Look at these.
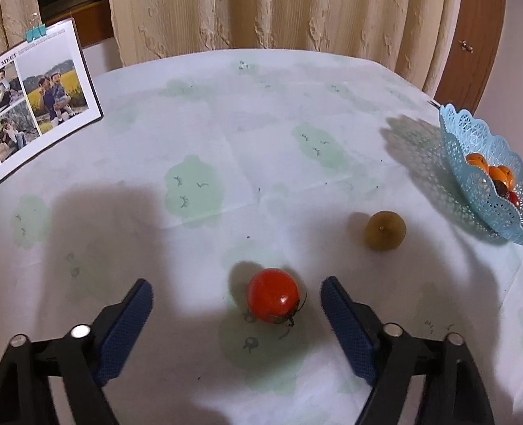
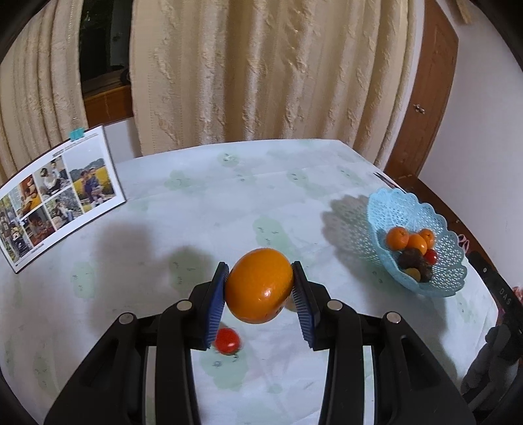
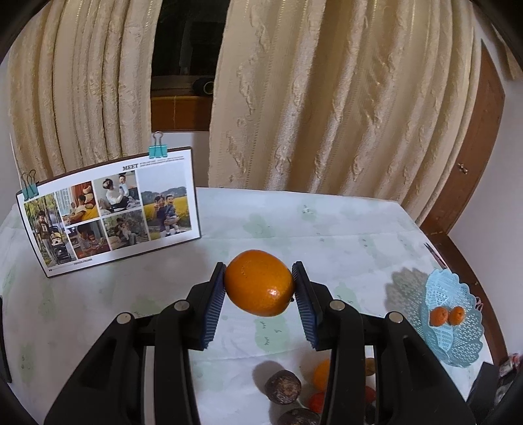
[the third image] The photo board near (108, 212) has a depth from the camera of 8.5 in.
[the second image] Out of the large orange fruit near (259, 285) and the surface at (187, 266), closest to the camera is the large orange fruit near (259, 285).
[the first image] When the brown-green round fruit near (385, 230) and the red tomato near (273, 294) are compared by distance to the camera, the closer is the red tomato.
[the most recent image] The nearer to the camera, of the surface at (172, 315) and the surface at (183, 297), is the surface at (172, 315).
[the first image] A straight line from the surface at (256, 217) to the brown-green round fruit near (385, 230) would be 3.3 in long.
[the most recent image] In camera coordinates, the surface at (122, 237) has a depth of 9.4 in.
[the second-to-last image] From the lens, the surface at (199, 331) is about 2.5 in away.
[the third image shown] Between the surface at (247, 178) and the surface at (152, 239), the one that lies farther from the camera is the surface at (247, 178).
